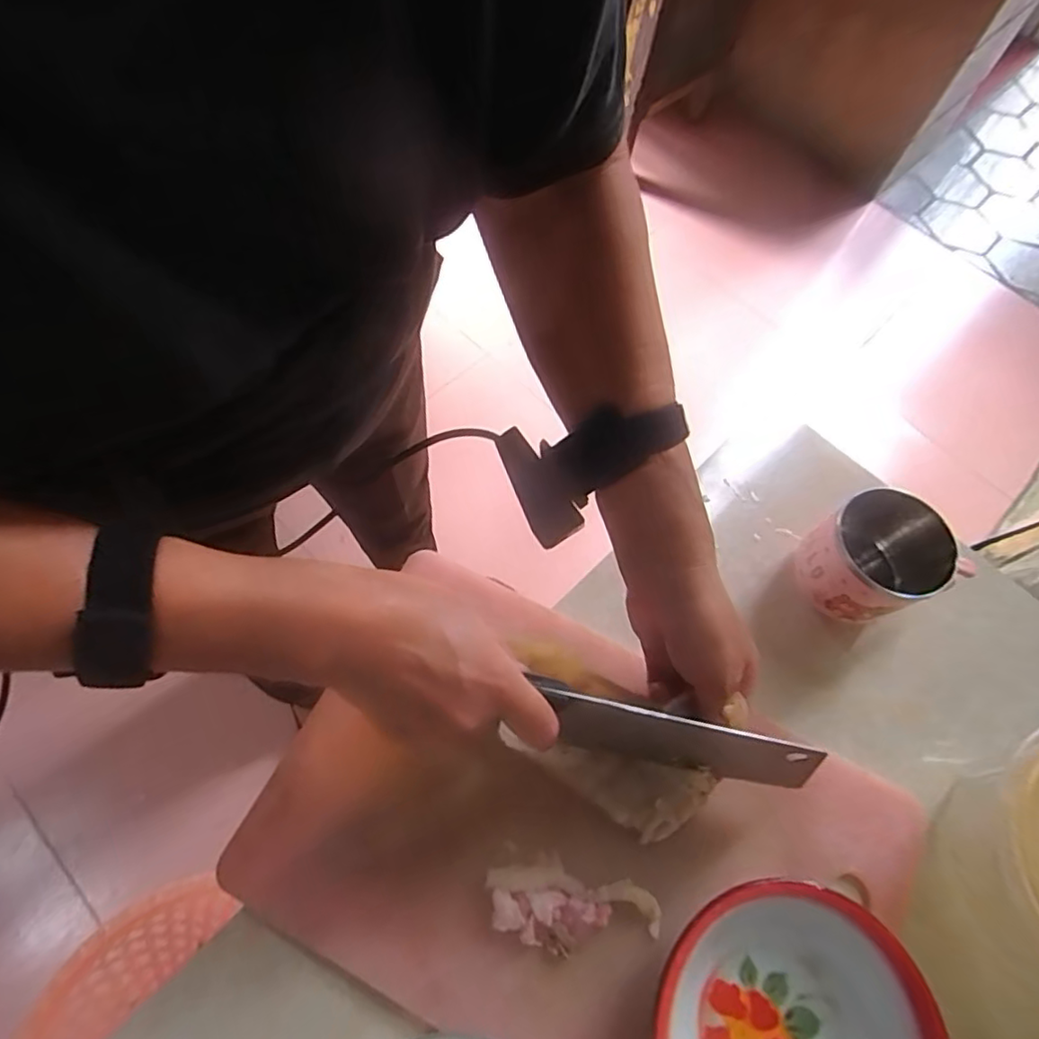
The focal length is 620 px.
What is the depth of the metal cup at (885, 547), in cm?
44.6
